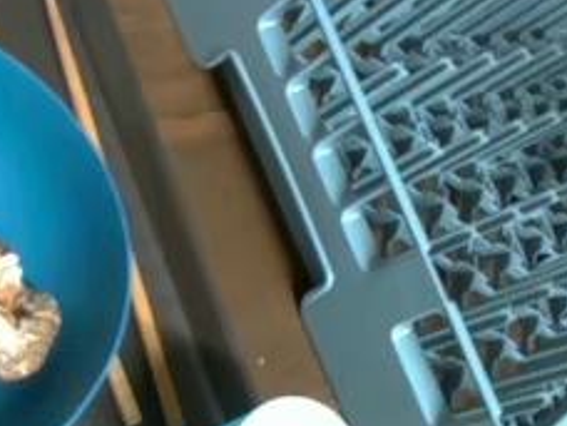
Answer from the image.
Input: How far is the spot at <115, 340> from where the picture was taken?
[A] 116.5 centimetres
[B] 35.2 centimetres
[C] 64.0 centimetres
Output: B
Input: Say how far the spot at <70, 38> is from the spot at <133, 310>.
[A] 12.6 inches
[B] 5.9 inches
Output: B
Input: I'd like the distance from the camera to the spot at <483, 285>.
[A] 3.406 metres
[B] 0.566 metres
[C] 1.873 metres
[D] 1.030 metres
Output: B
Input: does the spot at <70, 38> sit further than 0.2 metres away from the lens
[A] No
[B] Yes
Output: B
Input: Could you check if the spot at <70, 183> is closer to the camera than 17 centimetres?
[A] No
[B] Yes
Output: A
